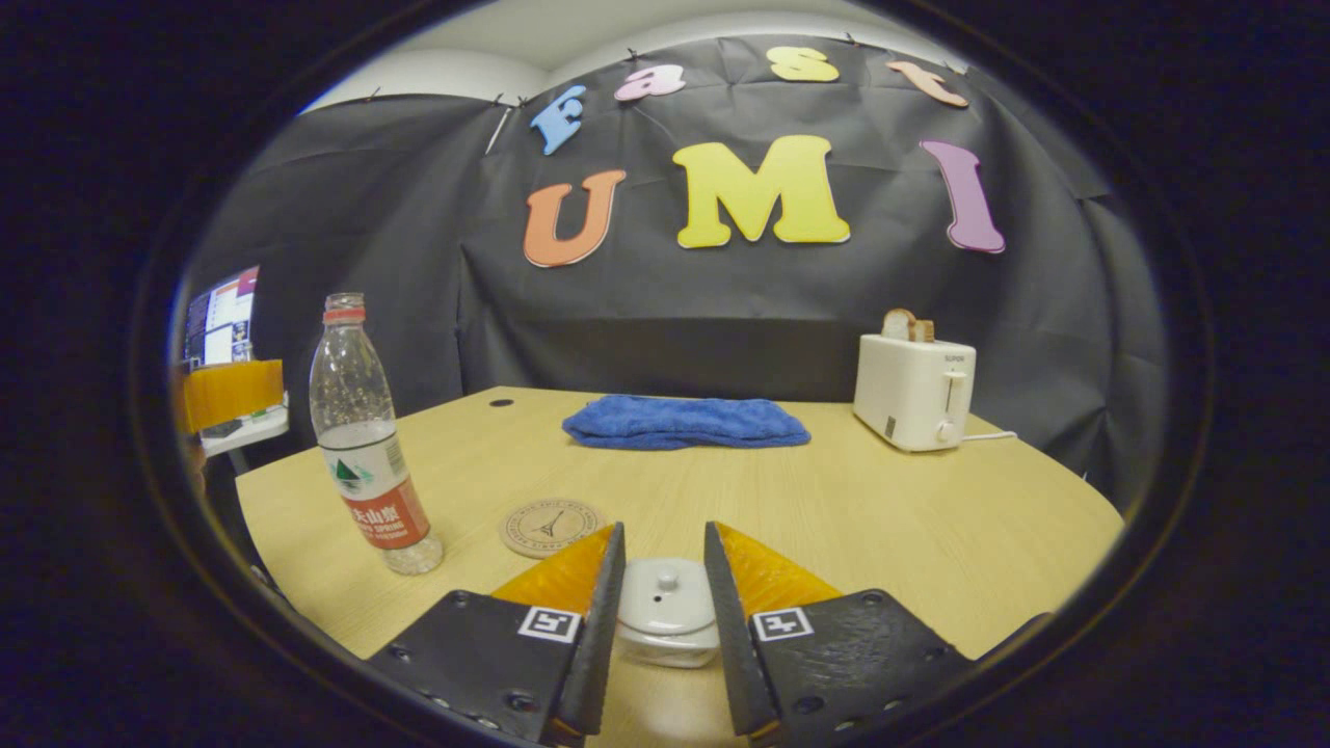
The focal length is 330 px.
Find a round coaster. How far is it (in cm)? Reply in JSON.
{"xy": [551, 526], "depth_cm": 25.3}
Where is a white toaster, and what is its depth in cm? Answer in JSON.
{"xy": [915, 391], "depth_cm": 35.2}
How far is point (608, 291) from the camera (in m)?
0.742
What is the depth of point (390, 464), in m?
0.159
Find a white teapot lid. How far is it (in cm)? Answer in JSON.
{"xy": [666, 603], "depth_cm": 9.0}
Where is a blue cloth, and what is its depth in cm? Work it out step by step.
Pixel: (686, 422)
Edge pixels: (564, 420), (805, 428)
Size in the image = √((805 − 564)² + (428 − 420)²) = 241 px
Actual size ≈ 36.5 cm
Depth = focal length × actual size / size in the image = 330 × 36.5 / 241 = 50.0 cm
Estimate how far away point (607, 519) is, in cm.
27.9
